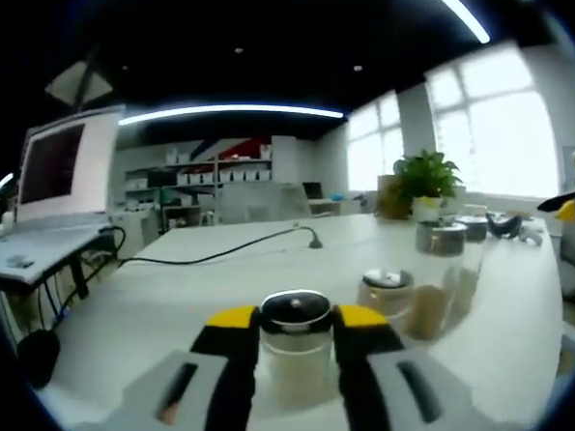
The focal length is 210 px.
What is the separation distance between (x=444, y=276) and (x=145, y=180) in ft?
18.73

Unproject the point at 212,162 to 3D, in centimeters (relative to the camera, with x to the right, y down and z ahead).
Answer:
(-189.8, -131.7, 470.4)

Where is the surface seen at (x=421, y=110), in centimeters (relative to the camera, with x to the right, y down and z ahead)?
(191.3, -153.1, 214.4)

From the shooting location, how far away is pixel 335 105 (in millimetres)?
3874

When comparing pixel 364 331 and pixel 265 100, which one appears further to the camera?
pixel 265 100

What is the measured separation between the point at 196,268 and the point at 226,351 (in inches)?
15.63

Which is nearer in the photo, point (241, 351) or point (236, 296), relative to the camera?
point (241, 351)

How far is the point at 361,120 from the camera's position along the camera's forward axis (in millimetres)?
3642

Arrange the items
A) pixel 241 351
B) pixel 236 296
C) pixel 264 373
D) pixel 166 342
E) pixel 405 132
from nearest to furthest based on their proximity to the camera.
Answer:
pixel 241 351, pixel 264 373, pixel 166 342, pixel 236 296, pixel 405 132

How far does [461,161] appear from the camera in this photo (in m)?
1.71

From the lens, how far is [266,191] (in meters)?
1.49

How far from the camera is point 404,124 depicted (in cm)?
253.9

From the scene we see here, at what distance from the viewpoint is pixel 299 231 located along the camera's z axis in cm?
81.1

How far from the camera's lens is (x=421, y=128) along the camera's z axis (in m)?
2.23

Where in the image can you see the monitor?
(65, 162)

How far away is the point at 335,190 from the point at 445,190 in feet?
13.74

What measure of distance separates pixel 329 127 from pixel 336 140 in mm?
652

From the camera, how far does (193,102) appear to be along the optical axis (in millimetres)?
3091
